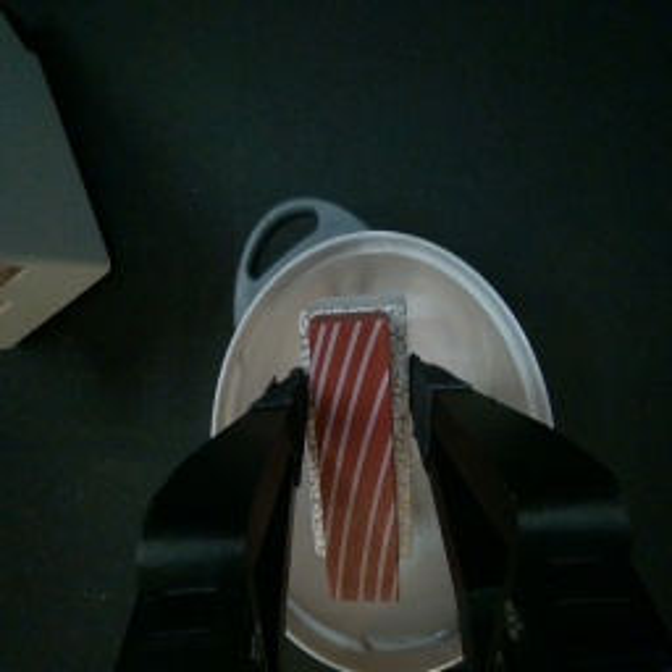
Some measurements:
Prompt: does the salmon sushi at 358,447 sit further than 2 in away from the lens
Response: Yes

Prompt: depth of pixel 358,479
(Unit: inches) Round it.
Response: ~5 in

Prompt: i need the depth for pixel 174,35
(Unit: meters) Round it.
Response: ~0.22 m

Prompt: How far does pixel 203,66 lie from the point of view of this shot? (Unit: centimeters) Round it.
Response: ~22 cm

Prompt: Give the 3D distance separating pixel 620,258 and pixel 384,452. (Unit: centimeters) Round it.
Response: ~14 cm

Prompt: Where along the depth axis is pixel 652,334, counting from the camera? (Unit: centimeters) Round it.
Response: ~19 cm

